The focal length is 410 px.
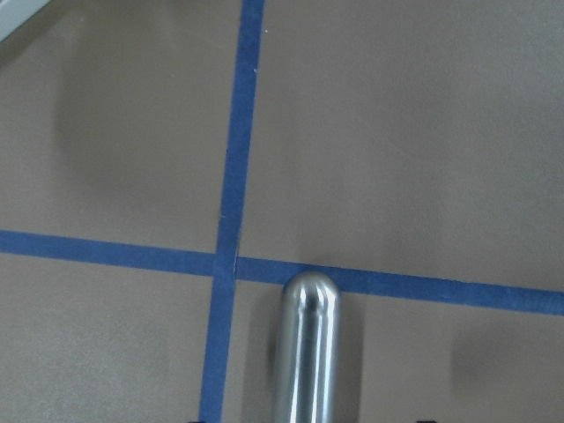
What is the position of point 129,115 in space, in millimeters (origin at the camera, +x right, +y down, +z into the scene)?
(-67, -43, 179)

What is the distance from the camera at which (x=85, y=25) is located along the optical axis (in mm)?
180

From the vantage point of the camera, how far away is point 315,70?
0.574ft

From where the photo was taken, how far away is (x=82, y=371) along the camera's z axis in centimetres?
18.0

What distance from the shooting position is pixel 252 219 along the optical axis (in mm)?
176

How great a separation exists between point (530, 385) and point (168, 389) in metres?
0.154

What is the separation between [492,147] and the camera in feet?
0.562

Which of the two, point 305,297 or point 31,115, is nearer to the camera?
point 305,297

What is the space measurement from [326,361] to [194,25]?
0.496 feet

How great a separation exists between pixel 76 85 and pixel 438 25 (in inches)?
6.23

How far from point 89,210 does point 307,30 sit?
0.122 m

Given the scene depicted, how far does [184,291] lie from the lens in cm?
17.8

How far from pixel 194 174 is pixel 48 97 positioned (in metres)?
0.074

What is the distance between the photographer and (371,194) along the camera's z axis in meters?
0.174

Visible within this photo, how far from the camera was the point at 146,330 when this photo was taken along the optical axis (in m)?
0.179

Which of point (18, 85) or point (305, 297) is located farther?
point (18, 85)

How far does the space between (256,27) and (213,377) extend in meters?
0.152

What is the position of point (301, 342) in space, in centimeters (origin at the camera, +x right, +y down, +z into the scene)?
(0.8, 5.0, 16.1)

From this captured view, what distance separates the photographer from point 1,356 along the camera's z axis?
0.182 meters

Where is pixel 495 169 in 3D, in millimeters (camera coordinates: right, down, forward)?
(89, -19, 171)
